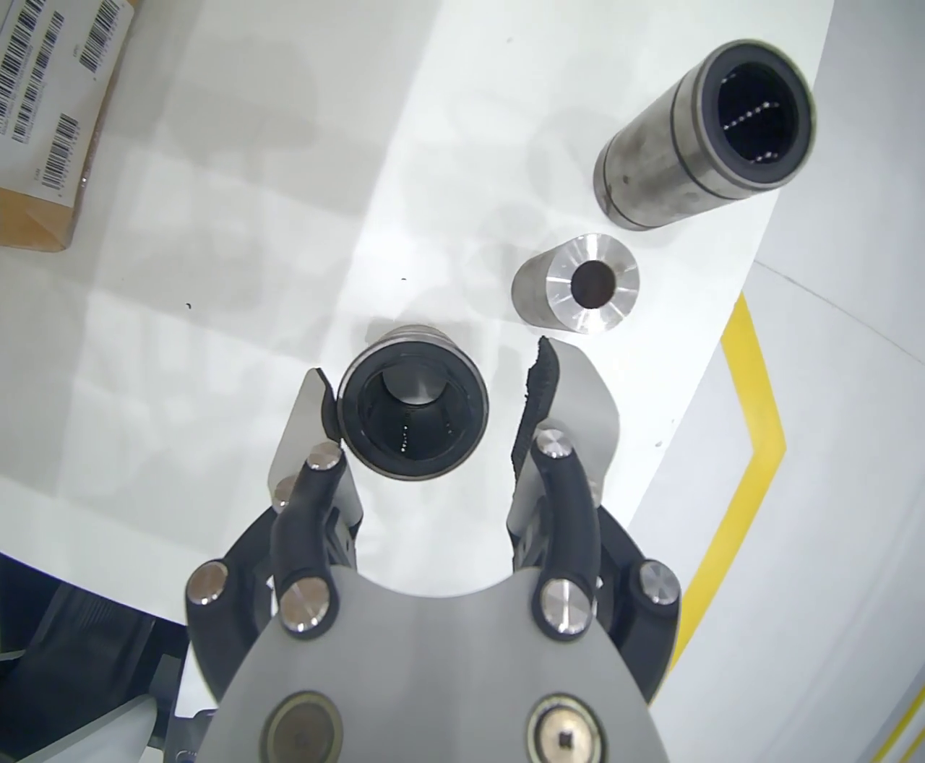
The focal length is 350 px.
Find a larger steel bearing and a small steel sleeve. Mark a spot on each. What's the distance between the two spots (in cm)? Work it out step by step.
Larger steel bearing: pixel (704, 143), depth ≈ 10.2 cm
Small steel sleeve: pixel (579, 284), depth ≈ 13.2 cm
Offset across the image ≈ 5.0 cm
Depth offset = 13.2 − 10.2 = 3.0 cm
Straight-line distance = √(offset across the image² + depth offset²) = √(5.0² + 3.0²) = 5.8 cm
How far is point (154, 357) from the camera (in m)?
0.169
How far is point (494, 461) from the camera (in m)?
0.190
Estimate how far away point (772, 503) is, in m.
0.897
